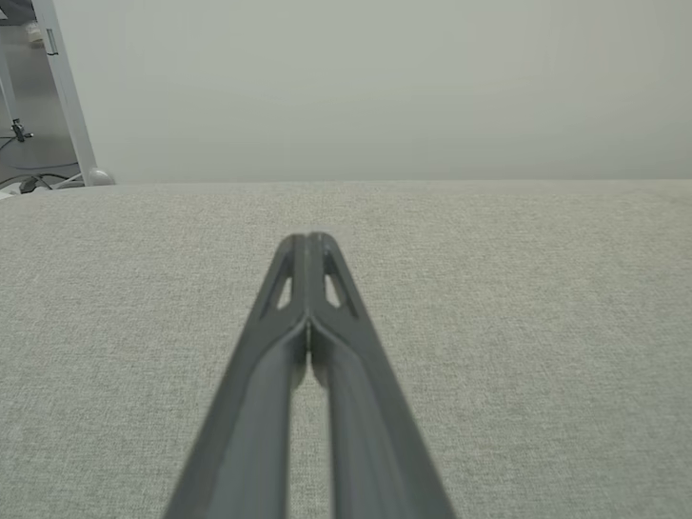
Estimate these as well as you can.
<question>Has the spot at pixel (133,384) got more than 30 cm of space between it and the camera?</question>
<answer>no</answer>
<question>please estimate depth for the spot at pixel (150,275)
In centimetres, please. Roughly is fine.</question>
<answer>31</answer>
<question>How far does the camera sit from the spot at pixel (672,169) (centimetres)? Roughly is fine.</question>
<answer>66</answer>
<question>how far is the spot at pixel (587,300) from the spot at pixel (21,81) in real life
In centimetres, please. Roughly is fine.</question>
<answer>195</answer>
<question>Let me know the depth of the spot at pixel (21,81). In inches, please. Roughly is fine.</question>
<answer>60</answer>
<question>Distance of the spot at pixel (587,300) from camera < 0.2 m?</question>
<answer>no</answer>
